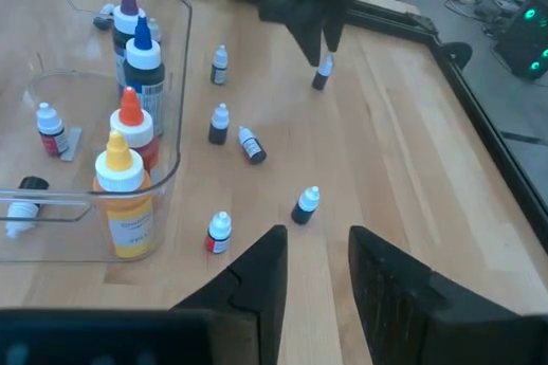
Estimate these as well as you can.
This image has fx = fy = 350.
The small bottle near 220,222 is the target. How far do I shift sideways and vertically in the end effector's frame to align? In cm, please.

left 6.2, down 6.4

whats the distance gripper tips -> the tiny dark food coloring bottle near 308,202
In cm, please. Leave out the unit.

21.0

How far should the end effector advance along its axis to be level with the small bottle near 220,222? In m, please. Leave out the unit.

0.150

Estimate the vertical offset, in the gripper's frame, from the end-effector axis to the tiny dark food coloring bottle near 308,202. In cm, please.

down 6.7

